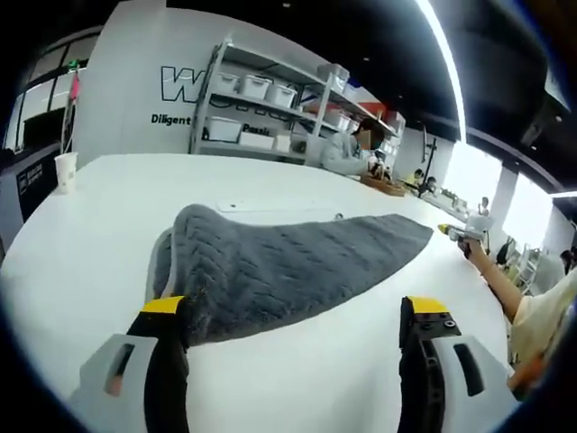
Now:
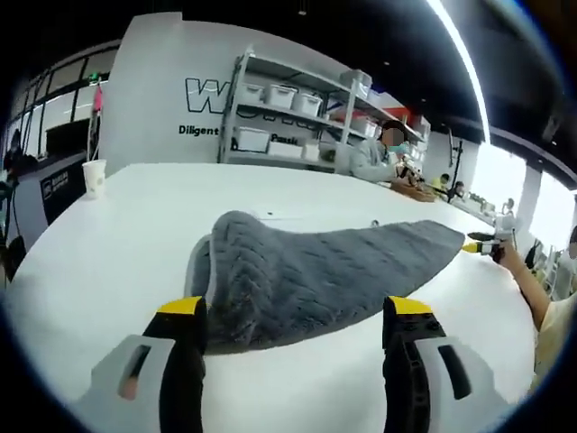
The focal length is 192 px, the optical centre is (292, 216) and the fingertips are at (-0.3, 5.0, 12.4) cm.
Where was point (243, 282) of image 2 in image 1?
[199, 275]
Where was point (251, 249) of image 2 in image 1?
[207, 243]
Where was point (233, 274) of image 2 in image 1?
[189, 268]
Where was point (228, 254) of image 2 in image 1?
[187, 248]
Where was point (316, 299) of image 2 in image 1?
[271, 292]
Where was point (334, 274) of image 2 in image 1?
[292, 267]
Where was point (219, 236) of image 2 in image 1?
[180, 230]
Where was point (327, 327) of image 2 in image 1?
[282, 320]
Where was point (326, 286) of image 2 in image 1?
[283, 279]
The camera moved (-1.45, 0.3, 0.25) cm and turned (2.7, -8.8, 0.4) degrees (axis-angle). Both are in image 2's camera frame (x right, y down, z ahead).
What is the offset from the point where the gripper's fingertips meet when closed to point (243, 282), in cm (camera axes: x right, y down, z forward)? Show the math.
Same point in image 1: (199, 275)
Lens distortion: too large to triangulate
Estimated depth ≈ 14.5 cm
Right of the camera ≈ -4.0 cm
Down from the camera ≈ 5.4 cm
From the fingertips = (right, down, depth) − fingertips = (-4.0, 5.4, 14.5) − (-0.3, 5.0, 12.4) = (-3.7, 0.4, 2.1) cm
Would closing now pinch that exact spot? no
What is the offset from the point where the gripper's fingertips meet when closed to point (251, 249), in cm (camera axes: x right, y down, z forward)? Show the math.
Same point in image 1: (207, 243)
Lens distortion: too large to triangulate
Estimated depth ≈ 17.8 cm
Right of the camera ≈ -3.9 cm
Down from the camera ≈ 3.2 cm
From the fingertips = (right, down, depth) − fingertips = (-3.9, 3.2, 17.8) − (-0.3, 5.0, 12.4) = (-3.6, -1.8, 5.4) cm
Would closing now pinch that exact spot? no
